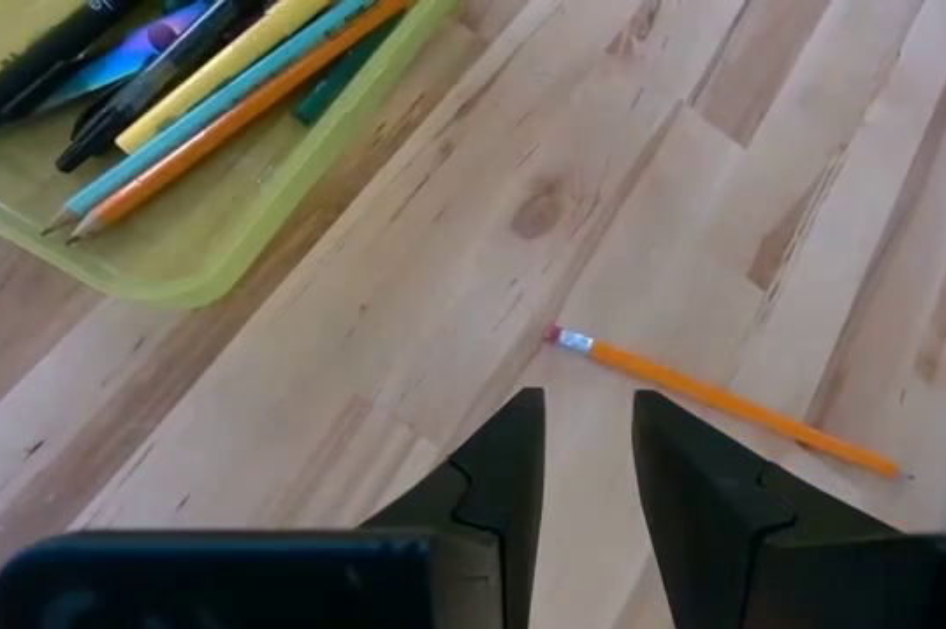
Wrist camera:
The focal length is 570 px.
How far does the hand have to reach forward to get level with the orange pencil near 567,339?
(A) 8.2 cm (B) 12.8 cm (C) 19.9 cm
B
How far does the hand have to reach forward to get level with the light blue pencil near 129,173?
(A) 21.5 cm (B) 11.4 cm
B
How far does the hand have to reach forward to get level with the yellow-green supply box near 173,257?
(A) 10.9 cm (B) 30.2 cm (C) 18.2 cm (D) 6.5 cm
A
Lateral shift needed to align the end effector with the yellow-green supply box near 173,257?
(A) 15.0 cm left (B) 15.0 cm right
A
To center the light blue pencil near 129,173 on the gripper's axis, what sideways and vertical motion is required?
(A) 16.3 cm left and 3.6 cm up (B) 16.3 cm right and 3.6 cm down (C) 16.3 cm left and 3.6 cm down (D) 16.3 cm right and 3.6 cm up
A
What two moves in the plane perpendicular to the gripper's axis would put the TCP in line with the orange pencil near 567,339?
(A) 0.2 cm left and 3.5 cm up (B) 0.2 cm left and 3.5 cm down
B
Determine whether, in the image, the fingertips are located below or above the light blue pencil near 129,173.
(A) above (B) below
B
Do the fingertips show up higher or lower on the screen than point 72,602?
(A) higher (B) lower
A
